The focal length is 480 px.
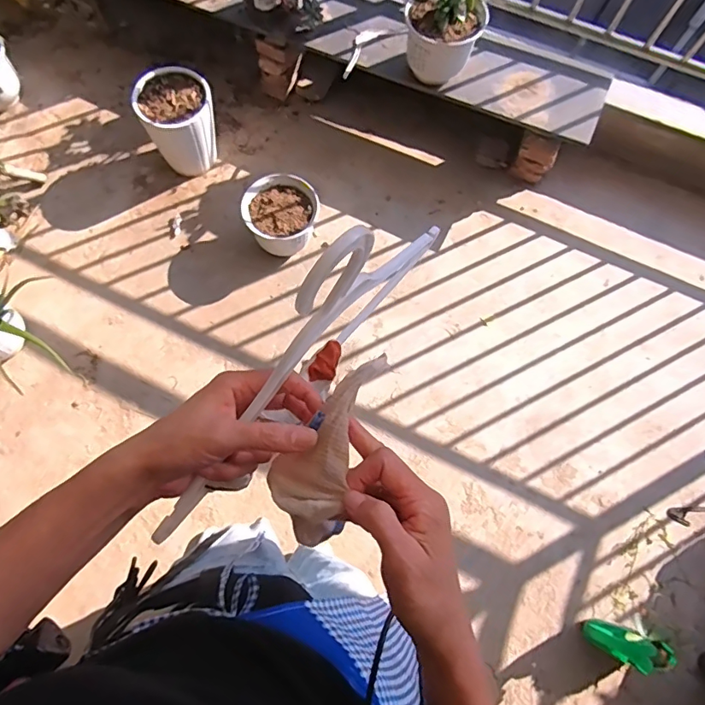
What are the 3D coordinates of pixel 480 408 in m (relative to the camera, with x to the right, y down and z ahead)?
(0.391, 0.176, 1.485)

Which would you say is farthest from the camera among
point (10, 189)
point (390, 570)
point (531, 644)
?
point (10, 189)

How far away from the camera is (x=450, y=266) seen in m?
1.658

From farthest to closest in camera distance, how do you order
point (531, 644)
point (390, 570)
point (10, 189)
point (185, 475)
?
point (10, 189)
point (531, 644)
point (185, 475)
point (390, 570)

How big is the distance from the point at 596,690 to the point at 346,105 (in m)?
1.994

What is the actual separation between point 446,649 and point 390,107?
6.225 feet

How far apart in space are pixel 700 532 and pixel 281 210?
154.9 cm

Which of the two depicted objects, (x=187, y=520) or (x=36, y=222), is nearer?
(x=187, y=520)

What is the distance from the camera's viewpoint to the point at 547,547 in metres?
1.350

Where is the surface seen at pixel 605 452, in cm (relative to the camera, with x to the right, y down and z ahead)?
(75.5, 30.2, 146.3)

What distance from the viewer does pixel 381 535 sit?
11.46 inches

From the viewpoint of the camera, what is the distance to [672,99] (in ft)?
5.319

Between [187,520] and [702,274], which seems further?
[702,274]

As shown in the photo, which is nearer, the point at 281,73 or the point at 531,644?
the point at 531,644

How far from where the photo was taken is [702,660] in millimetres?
1257

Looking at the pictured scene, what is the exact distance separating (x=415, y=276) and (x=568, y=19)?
904 mm

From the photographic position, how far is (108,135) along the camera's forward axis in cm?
179.6

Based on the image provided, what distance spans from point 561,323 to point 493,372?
13.17 inches

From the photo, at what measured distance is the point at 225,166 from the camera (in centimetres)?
175.2

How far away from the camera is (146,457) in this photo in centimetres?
31.1

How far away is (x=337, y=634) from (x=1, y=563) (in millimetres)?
275

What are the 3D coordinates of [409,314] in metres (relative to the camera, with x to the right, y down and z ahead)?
(0.182, -0.119, 1.568)

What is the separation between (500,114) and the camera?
5.098 feet
